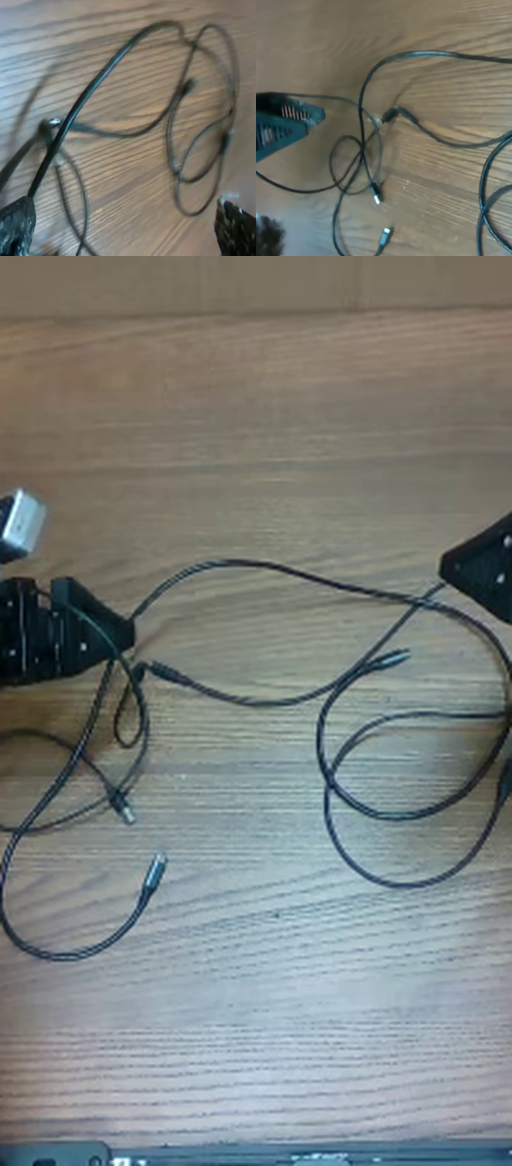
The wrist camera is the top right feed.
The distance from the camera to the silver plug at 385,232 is 441 millimeters.
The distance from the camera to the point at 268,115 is 327 millimeters.
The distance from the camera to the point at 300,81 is 642 millimeters.
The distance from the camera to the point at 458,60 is 372 millimeters.
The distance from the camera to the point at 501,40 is 333 millimeters.
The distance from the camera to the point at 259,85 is 780 millimeters.
